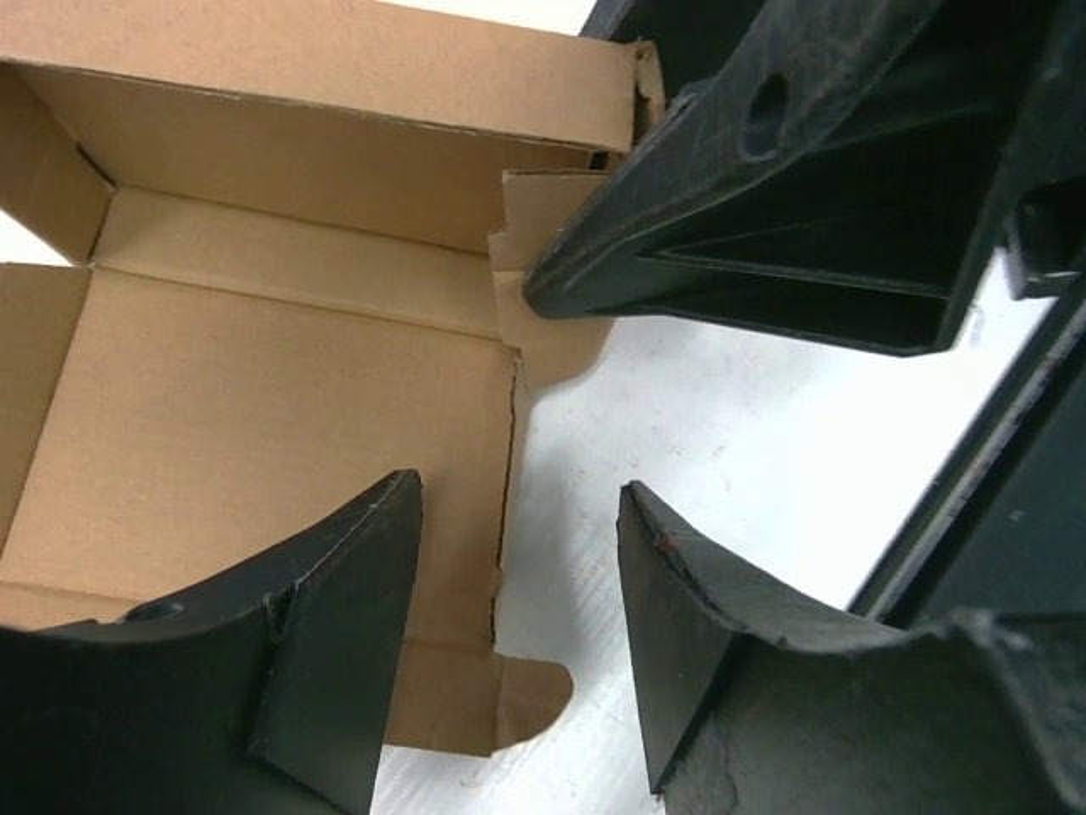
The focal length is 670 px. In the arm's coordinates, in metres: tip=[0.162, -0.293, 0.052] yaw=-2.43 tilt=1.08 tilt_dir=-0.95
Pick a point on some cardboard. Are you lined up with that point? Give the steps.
Cardboard: pixel (274, 185)
Going straight down, the gripper lands at: (501, 499)
Offset right in the image ≈ -0.060 m
Offset up in the image ≈ 0.073 m
Image right, in the arm's axes = (cos(yaw), sin(yaw)) = (cos(-2.43), sin(-2.43)) = (-0.757, -0.653)
Image up, in the arm's axes = (-sin(yaw), cos(yaw)) = (0.653, -0.757)
Move = offset right × image right + offset up × image up = -0.060 × (-0.757, -0.653) + 0.073 × (0.653, -0.757) = (0.093, -0.016) m
Target = tip + move = (0.162, -0.293) + (0.093, -0.016) = (0.255, -0.309) m
Distance to move = √(0.093² + (-0.016)²) = 0.094 m
Lined up (within 0.02 m)? 0.094 ≥ 0.02, so no
